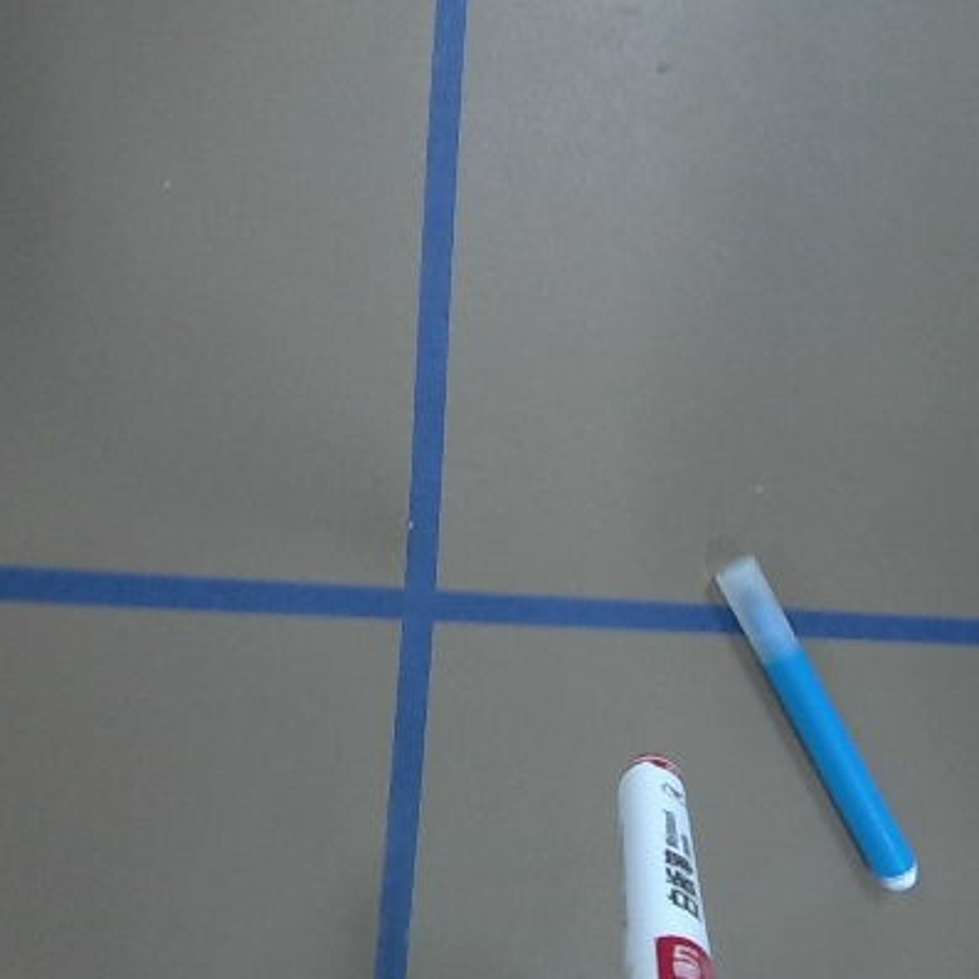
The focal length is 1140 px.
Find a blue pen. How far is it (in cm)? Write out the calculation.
Pixel: (741, 580)
Edge pixels: (732, 561), (906, 888)
Apparent size = sqrt((906 - 732)^2 + (888 - 561)^2) = 370 px
Real size: about 13.7 cm
Distance = focal length * real size / apparent size = 1140 * 13.7 / 370 = 42.2 cm
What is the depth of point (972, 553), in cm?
44.0
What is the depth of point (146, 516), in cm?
33.9
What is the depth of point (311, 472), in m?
0.35
